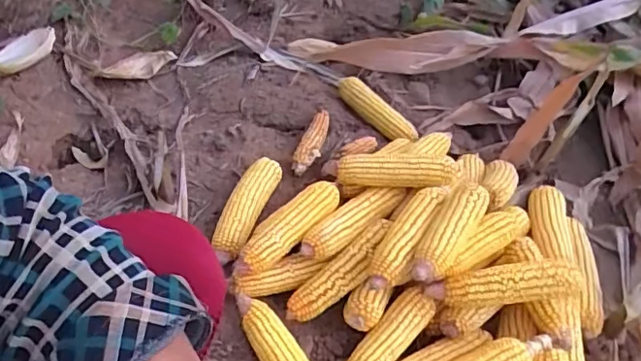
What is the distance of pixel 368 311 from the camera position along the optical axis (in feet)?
2.540

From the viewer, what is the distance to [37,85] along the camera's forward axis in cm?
111.1

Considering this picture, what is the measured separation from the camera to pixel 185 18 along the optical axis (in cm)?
139.4

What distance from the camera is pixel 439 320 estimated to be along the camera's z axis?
2.663 ft

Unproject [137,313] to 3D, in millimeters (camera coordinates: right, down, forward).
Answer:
(-99, 72, 287)

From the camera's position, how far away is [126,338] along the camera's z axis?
0.909 ft

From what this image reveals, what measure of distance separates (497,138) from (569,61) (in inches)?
13.54

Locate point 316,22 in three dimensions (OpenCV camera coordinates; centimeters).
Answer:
(-1.1, -40.3, 136.7)

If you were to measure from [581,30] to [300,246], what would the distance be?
936 millimetres

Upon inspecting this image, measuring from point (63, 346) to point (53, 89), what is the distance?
1.005 m

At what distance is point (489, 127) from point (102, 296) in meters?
1.010

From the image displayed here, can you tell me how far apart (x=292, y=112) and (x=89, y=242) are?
2.864 feet

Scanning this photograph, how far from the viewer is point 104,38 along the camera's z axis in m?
1.311

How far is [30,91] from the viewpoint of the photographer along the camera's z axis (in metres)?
1.081

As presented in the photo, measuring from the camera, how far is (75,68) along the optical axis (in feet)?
3.810

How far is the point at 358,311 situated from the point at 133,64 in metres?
0.819

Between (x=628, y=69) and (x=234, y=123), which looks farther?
(x=628, y=69)

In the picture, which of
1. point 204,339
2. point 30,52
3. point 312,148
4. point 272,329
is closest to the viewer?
point 204,339

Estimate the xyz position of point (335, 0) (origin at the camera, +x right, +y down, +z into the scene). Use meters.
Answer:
(0.040, -0.523, 1.556)

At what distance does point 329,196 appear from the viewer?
33.98 inches

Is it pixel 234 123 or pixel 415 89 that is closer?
pixel 234 123

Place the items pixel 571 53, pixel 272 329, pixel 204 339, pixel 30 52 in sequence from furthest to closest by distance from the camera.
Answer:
pixel 571 53
pixel 30 52
pixel 272 329
pixel 204 339

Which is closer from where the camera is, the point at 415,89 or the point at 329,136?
the point at 329,136
